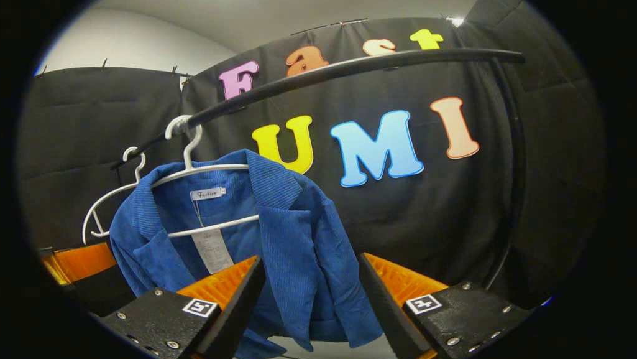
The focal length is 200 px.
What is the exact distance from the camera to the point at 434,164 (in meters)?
0.802

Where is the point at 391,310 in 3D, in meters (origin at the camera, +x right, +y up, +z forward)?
(0.037, -0.075, 0.075)

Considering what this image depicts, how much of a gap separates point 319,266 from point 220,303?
25.7 cm

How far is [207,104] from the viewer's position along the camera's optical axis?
3.483 feet

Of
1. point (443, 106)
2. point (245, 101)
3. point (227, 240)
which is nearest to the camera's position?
point (245, 101)

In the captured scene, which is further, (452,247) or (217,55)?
(217,55)

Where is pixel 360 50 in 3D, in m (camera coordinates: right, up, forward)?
(0.238, 0.779, 0.849)

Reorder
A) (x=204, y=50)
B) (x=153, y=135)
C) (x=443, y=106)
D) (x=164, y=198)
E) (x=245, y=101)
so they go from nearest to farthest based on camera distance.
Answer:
(x=245, y=101)
(x=164, y=198)
(x=443, y=106)
(x=153, y=135)
(x=204, y=50)

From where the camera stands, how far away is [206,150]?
1.042 meters

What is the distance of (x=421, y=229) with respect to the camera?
2.703 feet

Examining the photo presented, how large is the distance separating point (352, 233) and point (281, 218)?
27.42 inches

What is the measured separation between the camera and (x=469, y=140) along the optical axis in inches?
29.21

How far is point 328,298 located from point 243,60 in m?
1.395

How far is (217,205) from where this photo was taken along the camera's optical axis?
0.914ft

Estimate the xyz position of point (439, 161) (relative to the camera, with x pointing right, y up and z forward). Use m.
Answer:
(0.553, 0.084, 0.796)

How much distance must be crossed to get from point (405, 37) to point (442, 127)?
626mm

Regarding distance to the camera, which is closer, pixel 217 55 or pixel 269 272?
pixel 269 272

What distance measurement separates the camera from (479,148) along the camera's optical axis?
734 mm

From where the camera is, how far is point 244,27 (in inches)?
77.53

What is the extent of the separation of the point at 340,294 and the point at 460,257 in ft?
3.077

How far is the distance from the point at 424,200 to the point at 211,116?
884 mm

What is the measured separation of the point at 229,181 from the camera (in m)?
0.288
